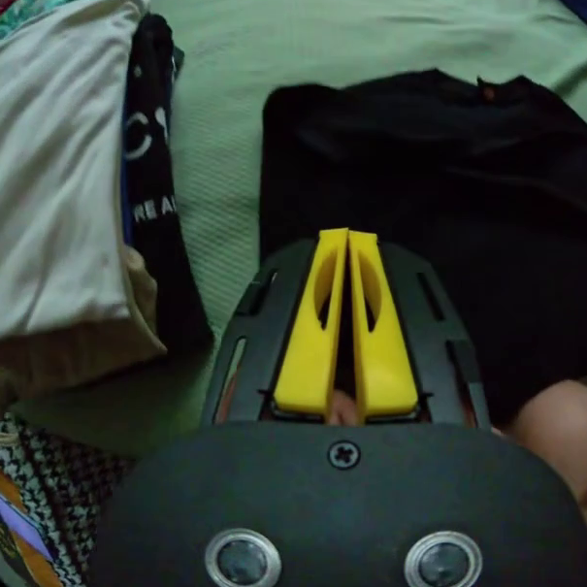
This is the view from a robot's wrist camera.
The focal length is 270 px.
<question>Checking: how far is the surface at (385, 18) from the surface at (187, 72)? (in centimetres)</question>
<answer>41 centimetres</answer>
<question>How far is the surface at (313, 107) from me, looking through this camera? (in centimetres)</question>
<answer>30 centimetres</answer>
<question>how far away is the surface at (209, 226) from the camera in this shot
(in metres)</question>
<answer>0.31 metres</answer>
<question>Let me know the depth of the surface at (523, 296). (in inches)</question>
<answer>10 inches</answer>
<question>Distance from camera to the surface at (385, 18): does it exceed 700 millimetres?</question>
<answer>nope</answer>
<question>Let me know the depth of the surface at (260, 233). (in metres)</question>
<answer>0.30 metres</answer>
